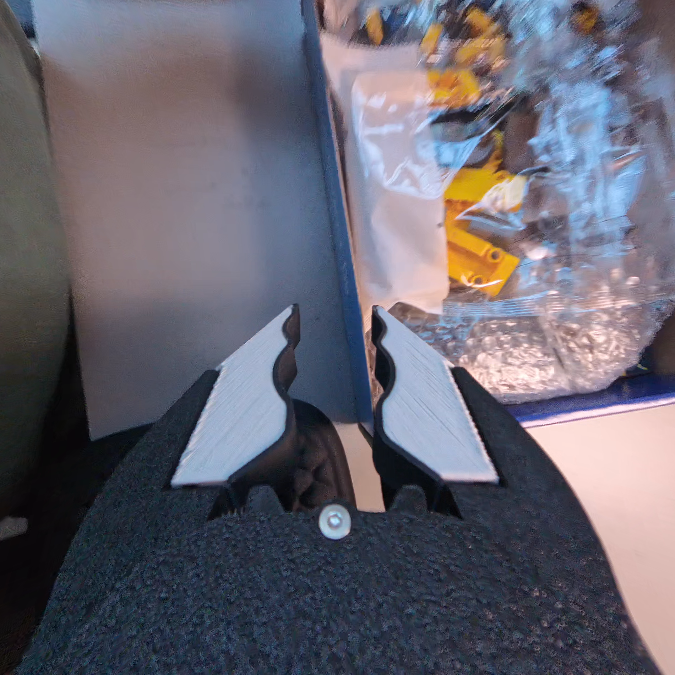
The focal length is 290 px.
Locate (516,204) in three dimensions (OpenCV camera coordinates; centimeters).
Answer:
(10.2, -7.5, 16.2)

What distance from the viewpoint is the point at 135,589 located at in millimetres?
44

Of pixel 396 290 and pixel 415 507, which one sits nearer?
pixel 415 507

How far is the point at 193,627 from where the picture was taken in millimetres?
40

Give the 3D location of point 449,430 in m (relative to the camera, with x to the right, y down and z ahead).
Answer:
(0.029, 0.024, 0.073)

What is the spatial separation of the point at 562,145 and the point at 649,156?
0.153 ft

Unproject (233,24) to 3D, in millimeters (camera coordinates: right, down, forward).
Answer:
(-83, -250, 229)

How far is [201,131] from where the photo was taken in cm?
21.6

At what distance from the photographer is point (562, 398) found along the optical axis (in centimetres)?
16.5

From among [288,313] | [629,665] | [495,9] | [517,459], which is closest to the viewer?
[629,665]

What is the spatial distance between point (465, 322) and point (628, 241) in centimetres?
10.1

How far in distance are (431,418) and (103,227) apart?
0.807 ft

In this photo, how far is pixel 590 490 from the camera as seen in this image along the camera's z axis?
8.14 inches

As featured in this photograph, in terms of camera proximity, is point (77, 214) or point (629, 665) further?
point (77, 214)

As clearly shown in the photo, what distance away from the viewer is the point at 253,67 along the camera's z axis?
22.6 cm

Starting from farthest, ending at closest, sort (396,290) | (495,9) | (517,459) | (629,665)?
(495,9) → (396,290) → (517,459) → (629,665)

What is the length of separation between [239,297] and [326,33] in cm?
16.8

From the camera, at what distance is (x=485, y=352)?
16.1 cm

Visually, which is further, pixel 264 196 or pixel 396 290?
pixel 264 196

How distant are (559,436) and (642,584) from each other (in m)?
0.117

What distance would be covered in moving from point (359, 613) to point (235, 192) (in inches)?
9.39

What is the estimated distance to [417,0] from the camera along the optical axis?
18.1 centimetres

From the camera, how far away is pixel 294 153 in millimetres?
220
